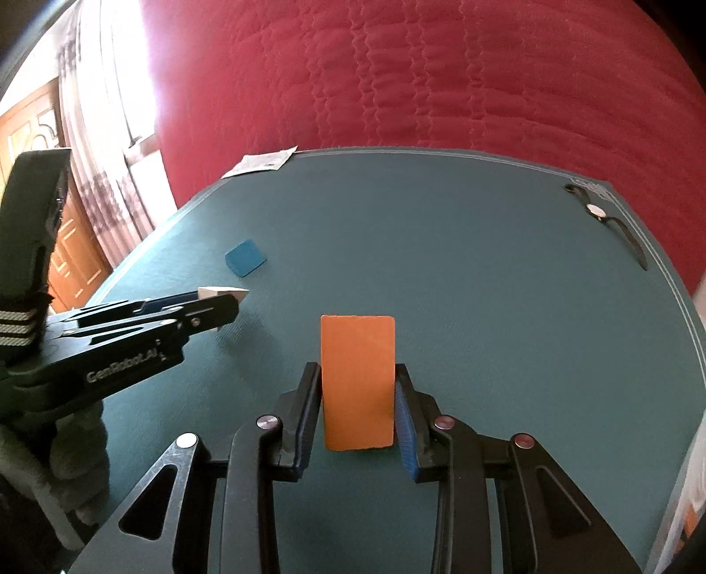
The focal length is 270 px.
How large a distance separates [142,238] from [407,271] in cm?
210.1

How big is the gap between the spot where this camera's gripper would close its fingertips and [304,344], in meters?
0.05

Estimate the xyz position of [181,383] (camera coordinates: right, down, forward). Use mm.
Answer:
(-121, 58, 157)

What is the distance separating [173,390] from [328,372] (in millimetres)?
134

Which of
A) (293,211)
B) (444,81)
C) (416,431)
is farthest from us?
(444,81)

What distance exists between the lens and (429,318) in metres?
0.17

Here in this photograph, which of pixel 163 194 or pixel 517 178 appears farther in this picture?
pixel 163 194

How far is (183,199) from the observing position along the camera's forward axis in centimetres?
75.0

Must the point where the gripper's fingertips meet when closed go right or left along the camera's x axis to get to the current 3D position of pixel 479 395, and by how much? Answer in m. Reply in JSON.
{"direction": "right", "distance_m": 0.066}

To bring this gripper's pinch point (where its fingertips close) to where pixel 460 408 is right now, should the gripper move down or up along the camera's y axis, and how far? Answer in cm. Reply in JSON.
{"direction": "down", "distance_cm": 2.0}

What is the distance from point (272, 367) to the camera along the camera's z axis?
0.525ft

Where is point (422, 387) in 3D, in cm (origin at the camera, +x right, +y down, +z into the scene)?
(3.7, 4.7, 13.8)

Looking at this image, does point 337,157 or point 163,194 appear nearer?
point 337,157

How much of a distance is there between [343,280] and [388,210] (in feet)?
0.37

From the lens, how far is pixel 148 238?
1.153 ft

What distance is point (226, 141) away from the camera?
0.56 meters

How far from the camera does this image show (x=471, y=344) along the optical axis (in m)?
0.15

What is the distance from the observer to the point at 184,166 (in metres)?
0.65

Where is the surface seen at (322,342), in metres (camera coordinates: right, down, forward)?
(-0.012, 0.016, 0.101)

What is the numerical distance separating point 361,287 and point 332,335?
101 millimetres

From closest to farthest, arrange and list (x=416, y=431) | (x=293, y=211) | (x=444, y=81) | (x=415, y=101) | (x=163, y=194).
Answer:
(x=416, y=431)
(x=293, y=211)
(x=444, y=81)
(x=415, y=101)
(x=163, y=194)

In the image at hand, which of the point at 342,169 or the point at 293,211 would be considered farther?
the point at 342,169

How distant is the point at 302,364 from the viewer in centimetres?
15.9

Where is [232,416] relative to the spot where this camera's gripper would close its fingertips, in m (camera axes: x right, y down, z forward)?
(-0.072, 0.032, 0.009)

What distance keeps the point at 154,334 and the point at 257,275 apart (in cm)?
14.6

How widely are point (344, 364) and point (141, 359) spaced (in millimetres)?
80

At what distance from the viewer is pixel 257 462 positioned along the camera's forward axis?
57 mm
